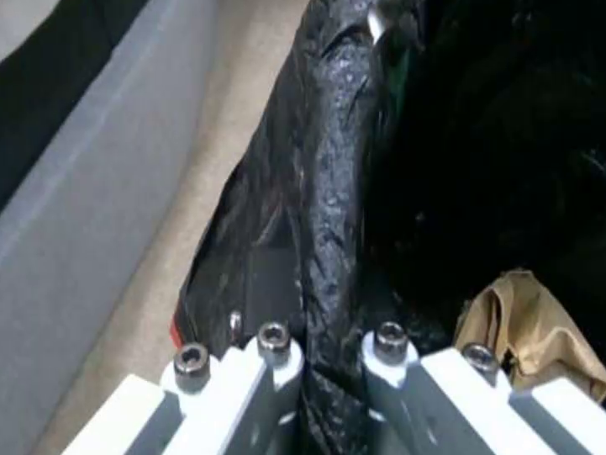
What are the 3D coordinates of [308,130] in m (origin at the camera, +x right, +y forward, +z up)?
(0.001, 0.115, 0.020)

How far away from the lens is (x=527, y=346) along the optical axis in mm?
224

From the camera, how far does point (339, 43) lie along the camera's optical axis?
116 millimetres

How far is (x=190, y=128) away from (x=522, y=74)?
0.57 metres

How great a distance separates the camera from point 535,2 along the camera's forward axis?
16.7 centimetres

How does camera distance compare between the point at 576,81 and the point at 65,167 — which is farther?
the point at 65,167

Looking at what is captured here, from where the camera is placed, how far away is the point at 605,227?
216 millimetres

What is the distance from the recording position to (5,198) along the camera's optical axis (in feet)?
1.20

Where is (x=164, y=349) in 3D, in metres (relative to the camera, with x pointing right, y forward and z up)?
(-0.169, 0.483, -0.111)

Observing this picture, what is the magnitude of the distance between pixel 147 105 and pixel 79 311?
22.1cm

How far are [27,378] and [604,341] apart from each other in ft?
1.56

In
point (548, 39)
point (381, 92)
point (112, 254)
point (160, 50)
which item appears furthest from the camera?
point (160, 50)

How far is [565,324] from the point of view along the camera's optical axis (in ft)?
0.73

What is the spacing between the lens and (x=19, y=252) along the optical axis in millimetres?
364

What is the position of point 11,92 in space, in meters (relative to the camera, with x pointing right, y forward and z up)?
(-0.273, 0.360, 0.095)

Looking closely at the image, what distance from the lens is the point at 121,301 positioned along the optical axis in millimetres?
524

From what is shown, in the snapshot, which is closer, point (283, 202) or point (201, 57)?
point (283, 202)

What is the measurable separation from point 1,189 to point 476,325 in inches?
15.90

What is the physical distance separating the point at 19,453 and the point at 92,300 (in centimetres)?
14.1

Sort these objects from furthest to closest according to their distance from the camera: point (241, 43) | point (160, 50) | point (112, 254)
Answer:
point (241, 43), point (160, 50), point (112, 254)

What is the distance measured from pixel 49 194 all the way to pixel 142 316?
0.559ft

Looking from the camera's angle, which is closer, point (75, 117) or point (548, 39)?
point (548, 39)

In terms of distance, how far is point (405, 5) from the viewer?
0.12 metres
